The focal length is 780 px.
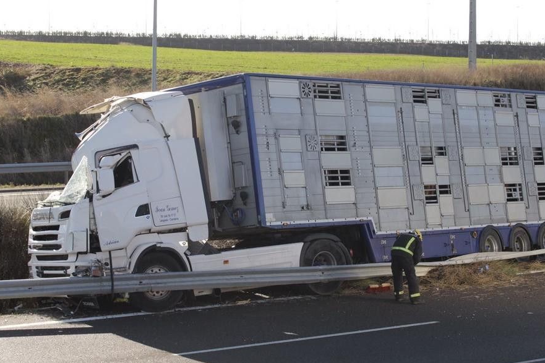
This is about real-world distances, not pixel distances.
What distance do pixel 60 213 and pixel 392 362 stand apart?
19.2ft

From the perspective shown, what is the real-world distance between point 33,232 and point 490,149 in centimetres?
990

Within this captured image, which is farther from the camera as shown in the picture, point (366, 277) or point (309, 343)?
point (366, 277)

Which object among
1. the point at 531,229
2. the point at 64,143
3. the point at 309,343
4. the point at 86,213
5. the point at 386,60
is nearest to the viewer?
the point at 309,343

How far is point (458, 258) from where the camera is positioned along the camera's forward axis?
15.1 m

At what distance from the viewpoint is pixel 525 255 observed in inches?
639

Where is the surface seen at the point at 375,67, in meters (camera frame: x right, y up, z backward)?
(7.25, 8.08, -54.57)

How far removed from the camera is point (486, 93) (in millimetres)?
17159

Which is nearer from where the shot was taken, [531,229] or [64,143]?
[531,229]

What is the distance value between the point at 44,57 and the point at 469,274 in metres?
43.1

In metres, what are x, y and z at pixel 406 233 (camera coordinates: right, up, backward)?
(2.42, -0.94, -14.06)

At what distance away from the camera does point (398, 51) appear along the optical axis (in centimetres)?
6948

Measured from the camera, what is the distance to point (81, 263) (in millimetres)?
11965

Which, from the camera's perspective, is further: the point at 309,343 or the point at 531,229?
the point at 531,229

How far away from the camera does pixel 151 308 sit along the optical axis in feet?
40.0

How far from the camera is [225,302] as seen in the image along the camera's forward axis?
13290mm

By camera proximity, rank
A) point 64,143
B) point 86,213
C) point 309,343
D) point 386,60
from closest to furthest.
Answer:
point 309,343, point 86,213, point 64,143, point 386,60

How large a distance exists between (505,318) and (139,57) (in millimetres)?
47379

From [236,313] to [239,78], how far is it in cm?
398

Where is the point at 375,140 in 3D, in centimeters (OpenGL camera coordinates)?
(199, 79, -1494)

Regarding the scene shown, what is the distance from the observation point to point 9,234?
46.1ft

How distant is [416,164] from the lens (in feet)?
50.9

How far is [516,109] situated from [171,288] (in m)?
9.85
